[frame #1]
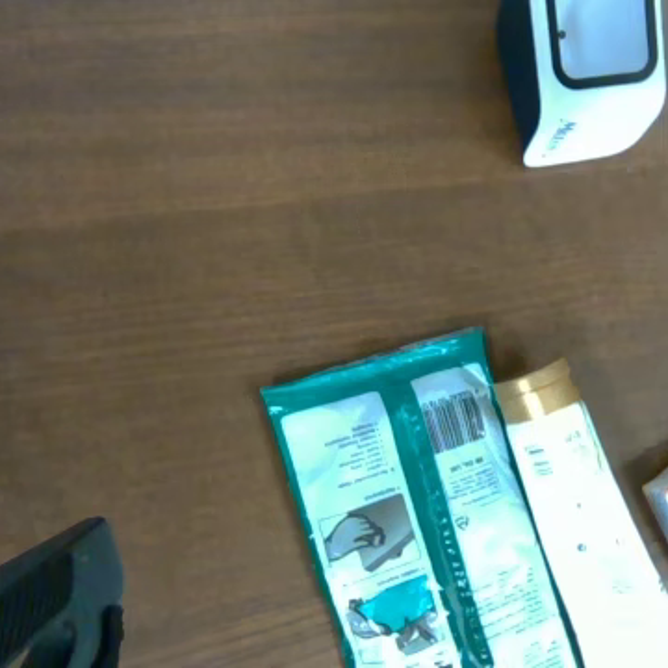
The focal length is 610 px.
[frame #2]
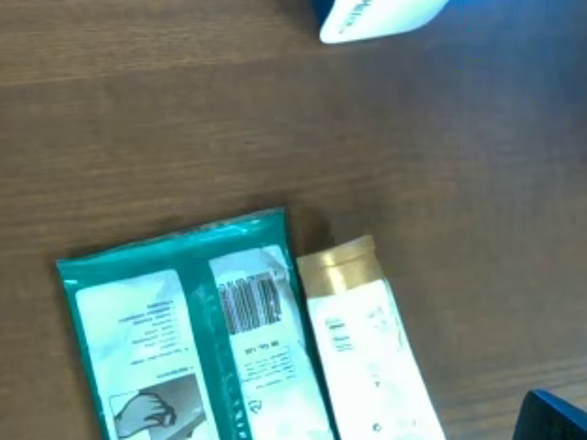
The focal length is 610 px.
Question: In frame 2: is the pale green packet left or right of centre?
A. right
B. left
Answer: B. left

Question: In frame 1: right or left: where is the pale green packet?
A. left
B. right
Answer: B. right

